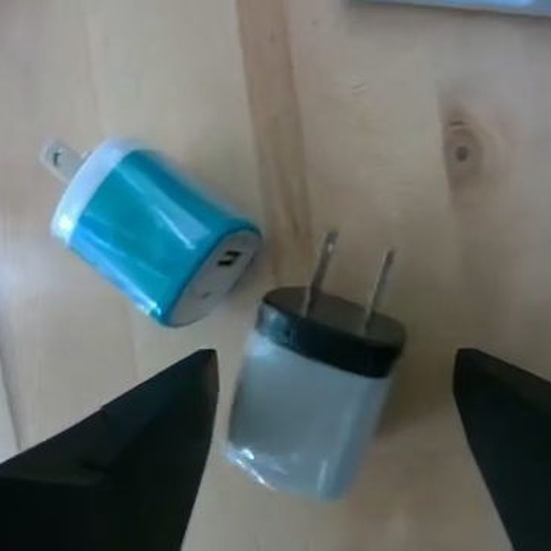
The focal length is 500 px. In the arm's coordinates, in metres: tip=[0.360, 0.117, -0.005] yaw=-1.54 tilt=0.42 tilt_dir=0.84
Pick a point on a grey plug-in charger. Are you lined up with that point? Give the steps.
Grey plug-in charger: pixel (323, 343)
Where the gripper would land: (341, 366)
Gap right in the picture ~ 0.001 m
Gap up in the picture ~ 0.009 m
Picture right, in the arm's axes = (cos(yaw), sin(yaw)) = (cos(-1.54), sin(-1.54)) = (0.031, -1.000)
Picture up, in the arm's axes = (-sin(yaw), cos(yaw)) = (1.000, 0.031)
Move = gap right * picture right + gap up * picture up = 0.001 * (0.031, -1.000) + 0.009 * (1.000, 0.031) = (0.009, -0.001) m
Target = tip + move = (0.360, 0.117) + (0.009, -0.001) = (0.369, 0.116) m
Distance to move = sqrt(0.009**2 + (-0.001)**2) = 0.009 m
Lined up (within 0.02 m)? 0.009 < 0.02, so yes
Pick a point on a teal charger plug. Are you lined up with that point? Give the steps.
Teal charger plug: pixel (166, 242)
Where the gripper would land: (341, 366)
Gap right in the picture ~ -0.030 m
Gap up in the picture ~ 0.027 m
Picture right, in the arm's axes = (cos(yaw), sin(yaw)) = (cos(-1.54), sin(-1.54)) = (0.031, -1.000)
Picture up, in the arm's axes = (-sin(yaw), cos(yaw)) = (1.000, 0.031)
Move = gap right * picture right + gap up * picture up = -0.030 * (0.031, -1.000) + 0.027 * (1.000, 0.031) = (0.026, 0.031) m
Target = tip + move = (0.360, 0.117) + (0.026, 0.031) = (0.386, 0.148) m
Distance to move = sqrt(0.026**2 + 0.031**2) = 0.040 m
Lined up (within 0.02 m)? 0.040 >= 0.02, so no
